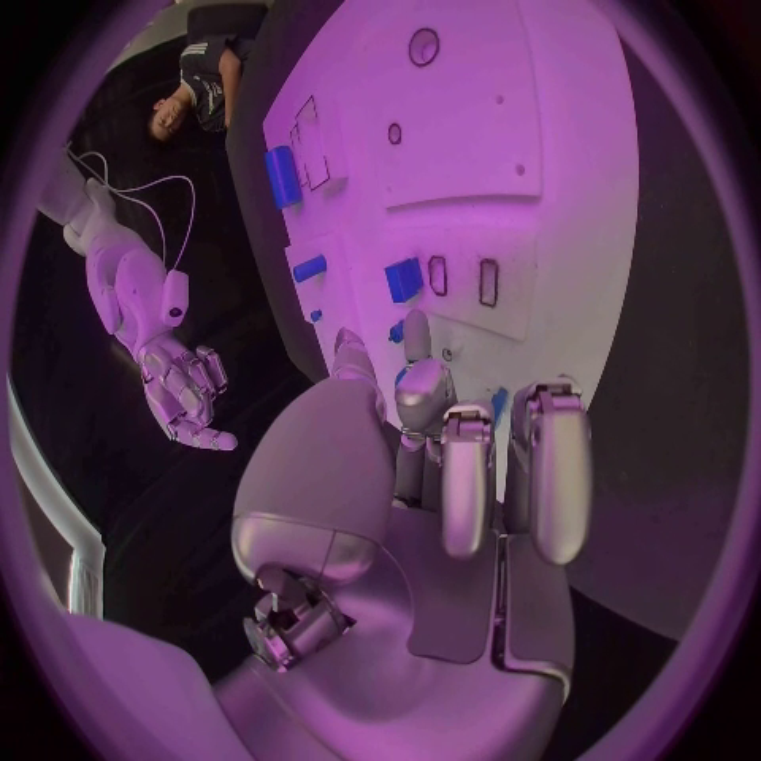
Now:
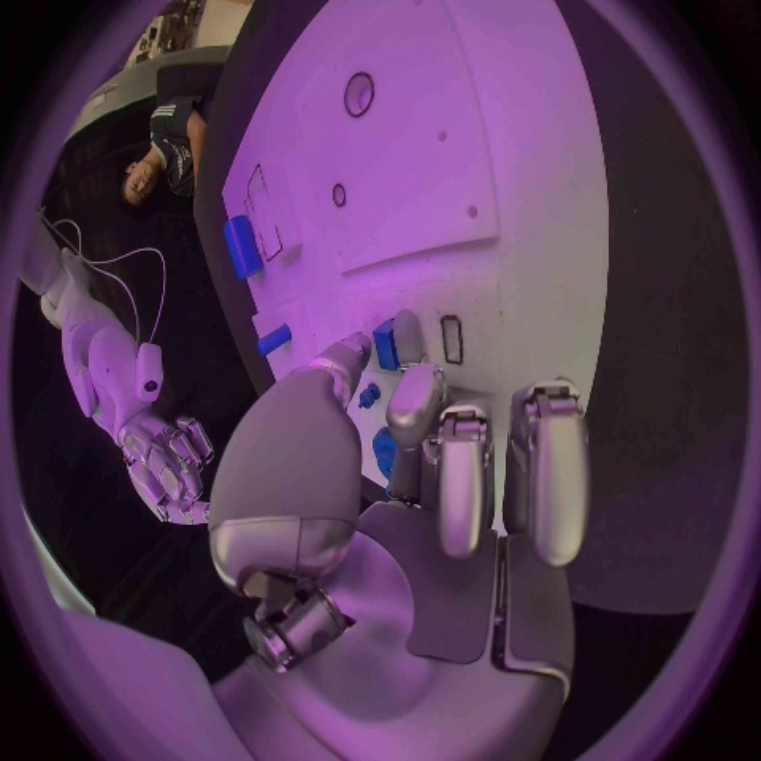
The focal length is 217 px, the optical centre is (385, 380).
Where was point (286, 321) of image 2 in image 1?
[322, 252]
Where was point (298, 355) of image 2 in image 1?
[332, 286]
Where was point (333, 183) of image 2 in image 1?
[390, 121]
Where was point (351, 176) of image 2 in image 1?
[407, 120]
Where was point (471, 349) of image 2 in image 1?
[505, 294]
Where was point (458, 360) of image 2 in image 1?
[492, 303]
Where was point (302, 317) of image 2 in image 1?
[339, 250]
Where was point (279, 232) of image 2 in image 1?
[328, 162]
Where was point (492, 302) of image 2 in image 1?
[529, 254]
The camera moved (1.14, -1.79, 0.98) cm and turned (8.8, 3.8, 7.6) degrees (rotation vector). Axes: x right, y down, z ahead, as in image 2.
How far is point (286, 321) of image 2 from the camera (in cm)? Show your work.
Same point in image 1: (322, 252)
Lens distortion: too large to triangulate
Depth ≈ 22.7 cm
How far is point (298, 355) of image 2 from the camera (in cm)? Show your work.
Same point in image 1: (332, 286)
Lens distortion: too large to triangulate
Depth ≈ 24.1 cm
